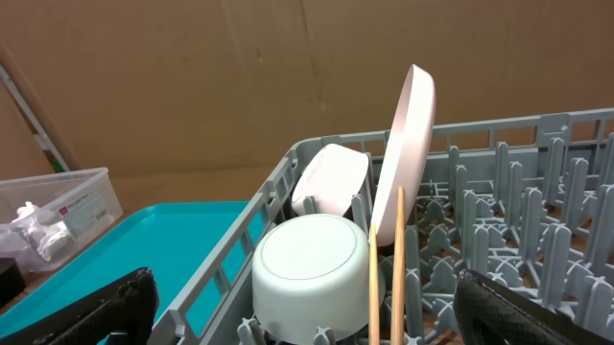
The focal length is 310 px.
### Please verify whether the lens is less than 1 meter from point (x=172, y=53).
Yep

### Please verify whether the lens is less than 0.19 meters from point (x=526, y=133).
Nope

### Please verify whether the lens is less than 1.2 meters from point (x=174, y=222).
Yep

